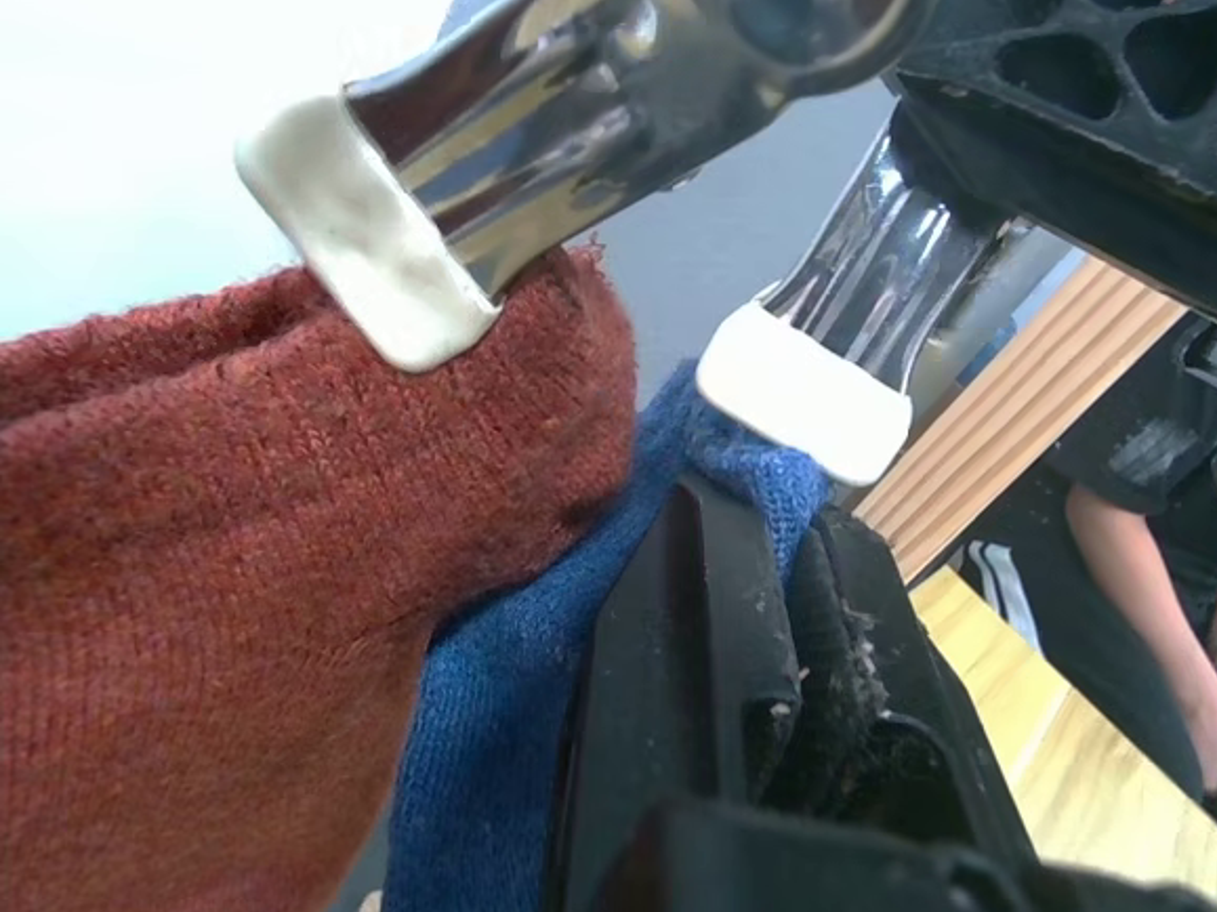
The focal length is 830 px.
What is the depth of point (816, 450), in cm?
8.2
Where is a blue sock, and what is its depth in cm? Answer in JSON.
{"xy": [494, 780], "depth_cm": 8.3}
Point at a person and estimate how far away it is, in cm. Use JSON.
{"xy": [1188, 568], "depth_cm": 98.4}
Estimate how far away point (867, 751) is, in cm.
6.3
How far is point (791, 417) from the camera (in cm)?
8.2
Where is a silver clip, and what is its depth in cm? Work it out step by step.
Pixel: (810, 379)
Opposite edges: (769, 439), (957, 212)
Size in the image = sqrt((957 - 769)^2 + (439 - 212)^2) = 295 px
True size: about 3.0 cm
Distance from the camera = focal length * true size / size in the image = 830 * 3.0 / 295 = 8.4 cm
